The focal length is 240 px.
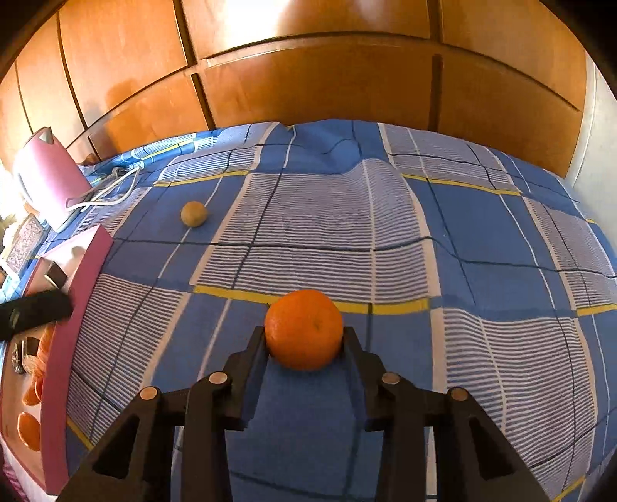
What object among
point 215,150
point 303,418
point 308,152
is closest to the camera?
point 303,418

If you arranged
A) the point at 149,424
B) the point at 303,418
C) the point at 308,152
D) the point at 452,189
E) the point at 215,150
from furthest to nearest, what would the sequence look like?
the point at 215,150, the point at 308,152, the point at 452,189, the point at 303,418, the point at 149,424

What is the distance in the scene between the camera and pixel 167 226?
0.732 ft

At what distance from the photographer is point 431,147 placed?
0.244 m

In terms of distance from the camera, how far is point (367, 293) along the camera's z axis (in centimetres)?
14.6

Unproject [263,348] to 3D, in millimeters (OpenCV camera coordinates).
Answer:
(-19, 37, 106)

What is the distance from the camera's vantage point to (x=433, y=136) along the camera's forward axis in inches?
10.26

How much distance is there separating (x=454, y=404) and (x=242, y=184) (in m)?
0.262

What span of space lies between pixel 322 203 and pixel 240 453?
19.8 cm

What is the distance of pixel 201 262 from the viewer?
0.183m

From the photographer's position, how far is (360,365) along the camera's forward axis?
3.46 inches

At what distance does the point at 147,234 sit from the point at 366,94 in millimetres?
361

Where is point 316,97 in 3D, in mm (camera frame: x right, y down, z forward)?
(20, -270, 302)

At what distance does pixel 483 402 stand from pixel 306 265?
143 mm

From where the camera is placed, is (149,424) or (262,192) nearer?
(149,424)

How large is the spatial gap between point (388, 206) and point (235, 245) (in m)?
0.130

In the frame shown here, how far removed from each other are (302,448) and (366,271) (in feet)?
0.379

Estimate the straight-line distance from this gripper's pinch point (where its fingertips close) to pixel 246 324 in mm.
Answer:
40

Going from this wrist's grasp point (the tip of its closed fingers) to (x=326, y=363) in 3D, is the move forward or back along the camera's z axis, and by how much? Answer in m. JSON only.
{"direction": "back", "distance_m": 0.025}

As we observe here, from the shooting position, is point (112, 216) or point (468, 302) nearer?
point (468, 302)

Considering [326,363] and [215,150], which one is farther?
[215,150]

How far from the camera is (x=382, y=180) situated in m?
0.195

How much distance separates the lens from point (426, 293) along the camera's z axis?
12.7 cm

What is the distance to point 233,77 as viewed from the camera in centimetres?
28.3

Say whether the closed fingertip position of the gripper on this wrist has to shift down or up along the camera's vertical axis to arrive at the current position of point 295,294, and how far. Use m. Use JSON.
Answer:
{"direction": "up", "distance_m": 0.024}

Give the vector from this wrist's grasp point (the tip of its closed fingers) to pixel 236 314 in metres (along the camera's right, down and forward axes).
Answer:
(-0.045, -0.007, 0.019)

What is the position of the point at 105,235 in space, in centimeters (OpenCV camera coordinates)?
(-23.5, -4.0, 20.7)
